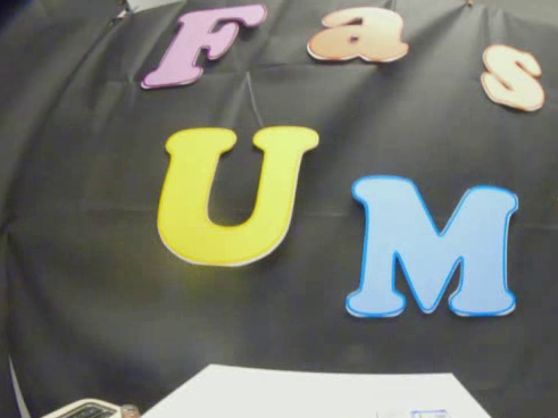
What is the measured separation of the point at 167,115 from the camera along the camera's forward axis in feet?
2.83

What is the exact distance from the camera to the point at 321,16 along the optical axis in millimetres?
939

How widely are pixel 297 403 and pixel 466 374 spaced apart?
15.65 inches

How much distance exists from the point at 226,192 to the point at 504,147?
63.4 centimetres

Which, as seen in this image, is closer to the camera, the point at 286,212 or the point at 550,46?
the point at 286,212

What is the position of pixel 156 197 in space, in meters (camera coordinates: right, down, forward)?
(-0.281, -0.039, 0.785)

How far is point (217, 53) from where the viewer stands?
0.94m

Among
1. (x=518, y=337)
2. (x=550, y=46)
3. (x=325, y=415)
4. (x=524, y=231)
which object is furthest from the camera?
(x=550, y=46)

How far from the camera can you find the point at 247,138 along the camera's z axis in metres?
0.81

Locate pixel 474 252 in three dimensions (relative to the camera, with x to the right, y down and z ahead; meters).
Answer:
(0.389, 0.096, 0.646)

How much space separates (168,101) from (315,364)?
30.43 inches

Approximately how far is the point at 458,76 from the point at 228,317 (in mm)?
830

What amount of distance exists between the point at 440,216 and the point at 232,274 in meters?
0.44

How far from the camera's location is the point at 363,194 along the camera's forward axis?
0.72 meters

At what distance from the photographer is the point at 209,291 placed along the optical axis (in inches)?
27.70

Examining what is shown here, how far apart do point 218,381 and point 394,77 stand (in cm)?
81.4

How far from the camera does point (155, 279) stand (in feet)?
2.37

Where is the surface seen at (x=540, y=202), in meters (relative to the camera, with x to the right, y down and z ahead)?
(0.572, -0.035, 0.659)

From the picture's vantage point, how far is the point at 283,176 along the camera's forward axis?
2.490 ft

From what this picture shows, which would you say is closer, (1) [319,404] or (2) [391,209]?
(1) [319,404]

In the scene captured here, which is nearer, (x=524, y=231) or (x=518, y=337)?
(x=518, y=337)

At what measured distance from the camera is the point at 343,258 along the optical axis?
0.69 metres

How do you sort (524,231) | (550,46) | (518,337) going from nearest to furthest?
(518,337)
(524,231)
(550,46)
